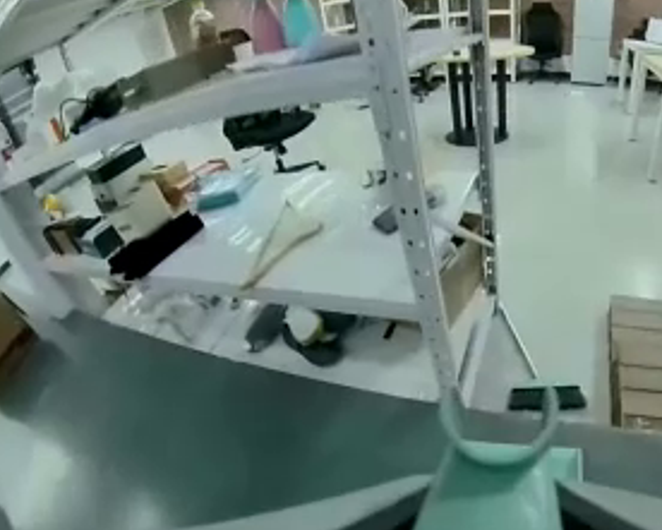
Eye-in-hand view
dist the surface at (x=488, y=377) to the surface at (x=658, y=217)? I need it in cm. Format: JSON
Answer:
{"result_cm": 152.9}
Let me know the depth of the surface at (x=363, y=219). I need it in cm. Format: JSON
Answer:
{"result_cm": 99.5}
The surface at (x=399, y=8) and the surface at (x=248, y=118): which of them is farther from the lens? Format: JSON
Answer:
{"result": "surface at (x=248, y=118)"}
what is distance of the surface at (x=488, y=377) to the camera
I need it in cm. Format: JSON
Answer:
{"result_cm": 114.3}
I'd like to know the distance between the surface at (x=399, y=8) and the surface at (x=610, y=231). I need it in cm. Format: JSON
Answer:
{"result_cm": 180.7}
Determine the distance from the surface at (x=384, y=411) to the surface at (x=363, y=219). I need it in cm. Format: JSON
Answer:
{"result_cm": 50.0}
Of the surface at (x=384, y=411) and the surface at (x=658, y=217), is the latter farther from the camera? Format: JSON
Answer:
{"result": true}
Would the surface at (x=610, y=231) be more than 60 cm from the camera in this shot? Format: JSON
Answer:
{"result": true}
